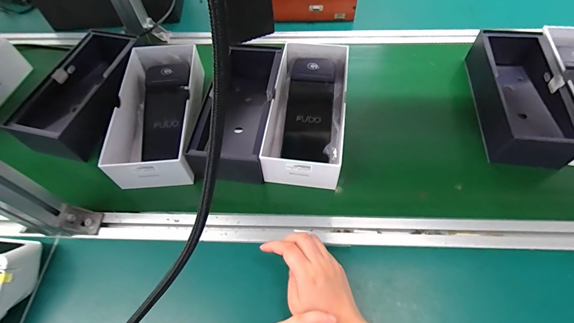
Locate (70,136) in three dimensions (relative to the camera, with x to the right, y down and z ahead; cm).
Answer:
(-34.6, -3.9, 49.1)

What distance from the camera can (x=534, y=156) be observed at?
19.11 inches

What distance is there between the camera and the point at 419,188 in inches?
31.27

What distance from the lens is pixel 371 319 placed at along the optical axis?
391 millimetres

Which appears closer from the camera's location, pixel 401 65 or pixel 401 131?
pixel 401 65

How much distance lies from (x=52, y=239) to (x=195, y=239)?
1.432 feet

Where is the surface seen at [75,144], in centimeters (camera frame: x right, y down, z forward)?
(-34.5, -2.9, 50.4)

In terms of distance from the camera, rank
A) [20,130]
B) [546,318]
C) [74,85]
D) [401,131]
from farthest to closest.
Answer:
[401,131] → [74,85] → [20,130] → [546,318]

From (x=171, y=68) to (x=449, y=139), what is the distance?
62.5 centimetres

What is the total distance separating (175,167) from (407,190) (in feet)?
1.953

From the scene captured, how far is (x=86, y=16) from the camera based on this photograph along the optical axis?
79.2 centimetres

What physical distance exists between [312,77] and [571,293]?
47.8cm

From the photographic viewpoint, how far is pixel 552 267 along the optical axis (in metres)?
0.414

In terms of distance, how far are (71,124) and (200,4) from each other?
428 millimetres

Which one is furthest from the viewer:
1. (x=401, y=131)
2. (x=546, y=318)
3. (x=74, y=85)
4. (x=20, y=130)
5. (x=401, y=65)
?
(x=401, y=131)

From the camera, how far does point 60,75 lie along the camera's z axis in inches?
22.26

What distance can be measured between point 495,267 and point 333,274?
231 millimetres

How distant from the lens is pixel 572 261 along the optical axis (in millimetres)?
415

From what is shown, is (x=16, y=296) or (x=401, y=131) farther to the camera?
(x=401, y=131)

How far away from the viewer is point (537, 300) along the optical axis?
39.4 cm

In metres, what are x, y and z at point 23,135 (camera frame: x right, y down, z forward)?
(-0.407, -0.039, 0.475)

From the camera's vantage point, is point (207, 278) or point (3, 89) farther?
point (3, 89)

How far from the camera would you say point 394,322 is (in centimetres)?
38.8
